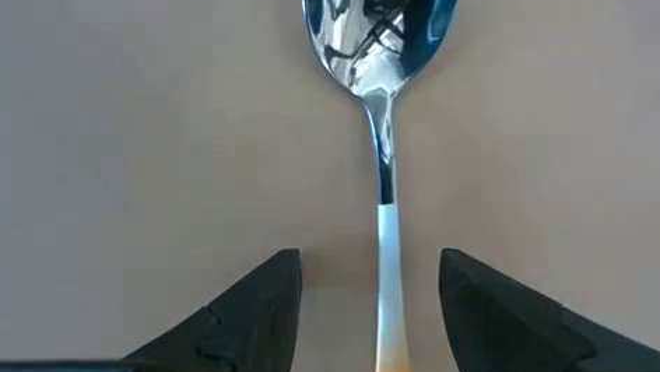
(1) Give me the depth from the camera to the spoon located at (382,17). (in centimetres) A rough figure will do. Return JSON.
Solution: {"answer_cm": 11}
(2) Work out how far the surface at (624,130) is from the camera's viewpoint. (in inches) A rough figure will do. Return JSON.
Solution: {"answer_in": 5}
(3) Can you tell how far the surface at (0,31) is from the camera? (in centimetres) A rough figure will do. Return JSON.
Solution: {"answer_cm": 11}
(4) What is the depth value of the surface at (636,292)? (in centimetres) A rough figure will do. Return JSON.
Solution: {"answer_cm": 13}
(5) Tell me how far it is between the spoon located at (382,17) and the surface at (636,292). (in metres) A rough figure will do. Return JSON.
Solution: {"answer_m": 0.11}
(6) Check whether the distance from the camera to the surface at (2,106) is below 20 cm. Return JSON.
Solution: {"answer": true}
